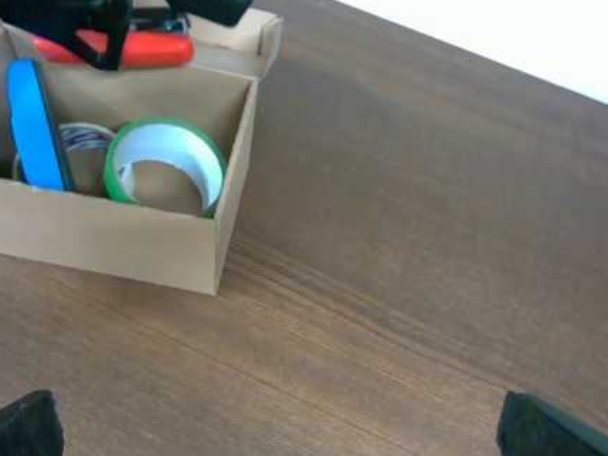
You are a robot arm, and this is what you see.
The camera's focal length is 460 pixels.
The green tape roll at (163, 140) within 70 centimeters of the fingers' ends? yep
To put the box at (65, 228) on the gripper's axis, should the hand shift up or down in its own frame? down
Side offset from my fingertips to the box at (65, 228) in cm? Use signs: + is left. +14.4
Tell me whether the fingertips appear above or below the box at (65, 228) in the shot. below
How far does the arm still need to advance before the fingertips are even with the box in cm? 20.5
